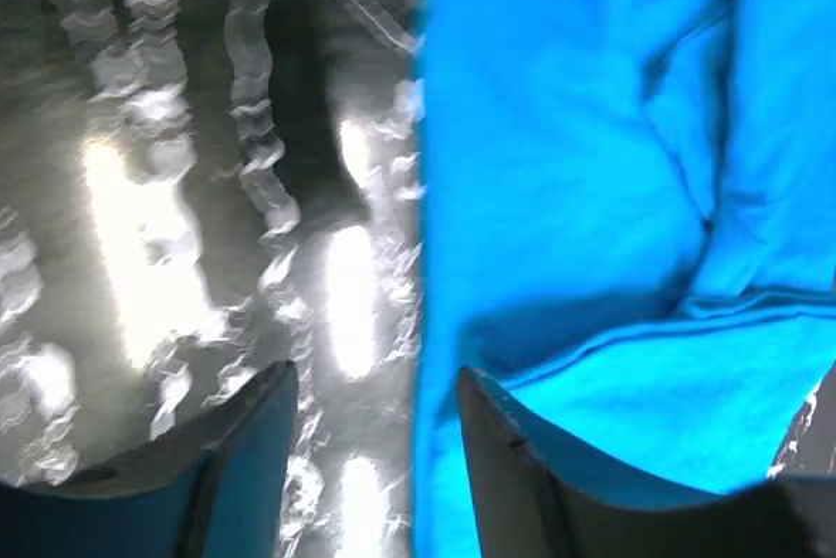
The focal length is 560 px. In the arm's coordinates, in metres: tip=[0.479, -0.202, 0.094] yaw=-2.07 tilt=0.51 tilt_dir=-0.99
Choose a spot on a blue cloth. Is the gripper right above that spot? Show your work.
Blue cloth: at (629, 128)
Going straight down, the gripper lands at: (333, 283)
Gap right in the image ~ 0.108 m
Gap up in the image ~ 0.057 m
Image right, in the arm's axes = (cos(yaw), sin(yaw)) = (cos(-2.07), sin(-2.07)) = (-0.479, -0.878)
Image up, in the arm's axes = (-sin(yaw), cos(yaw)) = (0.878, -0.479)
Move = gap right * image right + gap up * image up = 0.108 * (-0.479, -0.878) + 0.057 * (0.878, -0.479) = (-0.002, -0.122) m
New position = tip + move = (0.479, -0.202) + (-0.002, -0.122) = (0.477, -0.324) m
Distance to move = sqrt((-0.002)**2 + (-0.122)**2) = 0.122 m
Lined up (within 0.02 m)? 0.122 >= 0.02, so no
